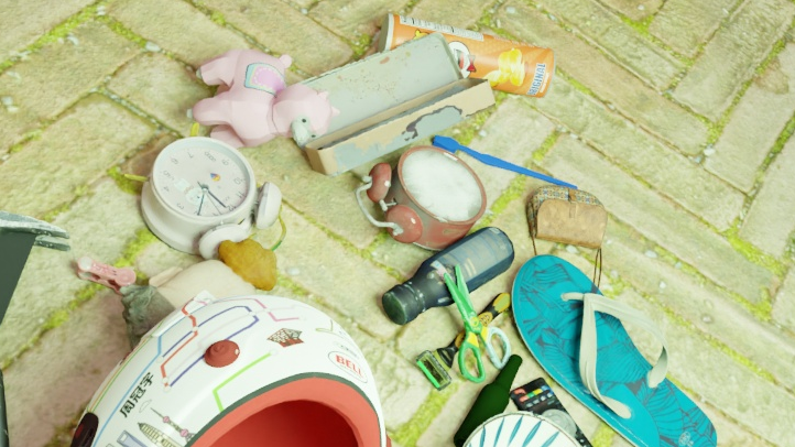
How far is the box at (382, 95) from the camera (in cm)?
112.8
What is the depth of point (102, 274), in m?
0.972
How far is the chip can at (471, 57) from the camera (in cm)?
123.7
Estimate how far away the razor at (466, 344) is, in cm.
107.7
